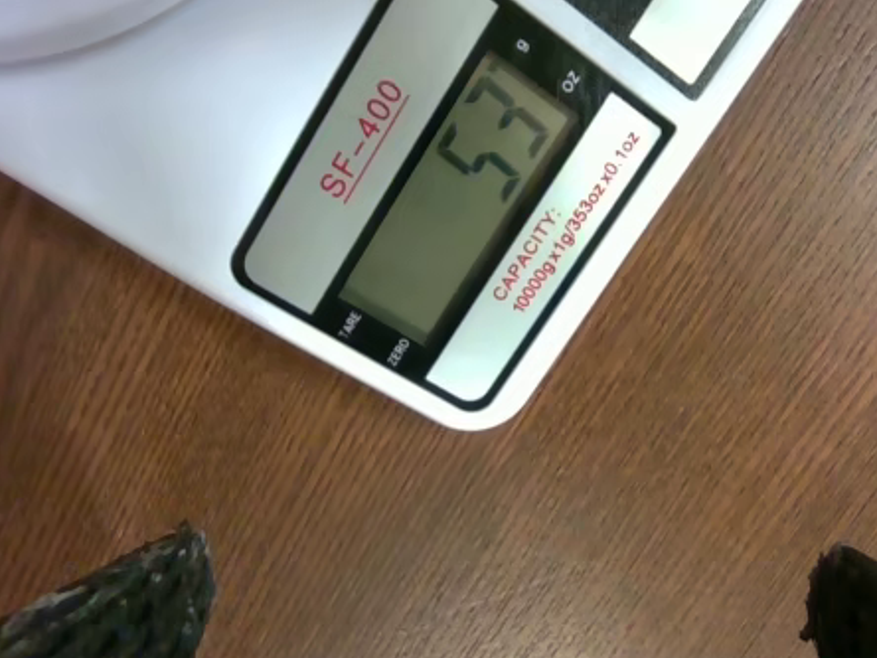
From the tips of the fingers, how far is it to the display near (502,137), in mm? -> approximately 75 mm
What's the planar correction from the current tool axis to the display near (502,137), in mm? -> left by 3 mm and up by 56 mm
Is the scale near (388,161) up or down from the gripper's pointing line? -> up
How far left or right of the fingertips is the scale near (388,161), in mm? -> left by 23 mm
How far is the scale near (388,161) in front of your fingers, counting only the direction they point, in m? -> approximately 0.047 m
